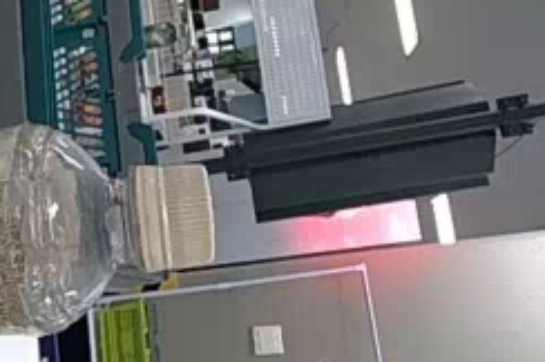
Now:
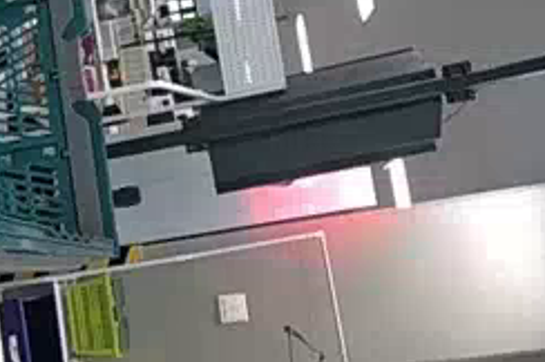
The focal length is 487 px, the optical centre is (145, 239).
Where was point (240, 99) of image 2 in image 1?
[284, 128]
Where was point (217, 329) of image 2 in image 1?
[251, 361]
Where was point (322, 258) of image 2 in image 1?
[363, 293]
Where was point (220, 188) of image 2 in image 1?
[260, 217]
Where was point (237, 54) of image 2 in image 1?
[282, 84]
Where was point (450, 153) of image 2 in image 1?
[499, 189]
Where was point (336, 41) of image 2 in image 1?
[377, 75]
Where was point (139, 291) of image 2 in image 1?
[173, 319]
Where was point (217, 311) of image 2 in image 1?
[252, 343]
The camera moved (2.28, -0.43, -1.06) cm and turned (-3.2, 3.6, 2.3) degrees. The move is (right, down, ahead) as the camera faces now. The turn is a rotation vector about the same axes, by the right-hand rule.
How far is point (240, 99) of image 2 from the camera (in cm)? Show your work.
Match in image 1: (284, 128)
Lens distortion: small
With the camera's turn undone = (284, 128) rotated by (3.2, -3.6, -2.3) degrees = (248, 96)
Shift in x = 248 - 240 = 8 px, too small to triangulate
Estimated depth ≈ 155.6 cm
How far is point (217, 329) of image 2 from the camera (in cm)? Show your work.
Match in image 1: (251, 361)
Lens distortion: small
With the camera's turn undone = (251, 361) rotated by (3.2, -3.6, -2.3) degrees = (222, 328)
Shift in x = 222 - 217 = 5 px, too small to triangulate
Estimated depth ≈ 220.0 cm
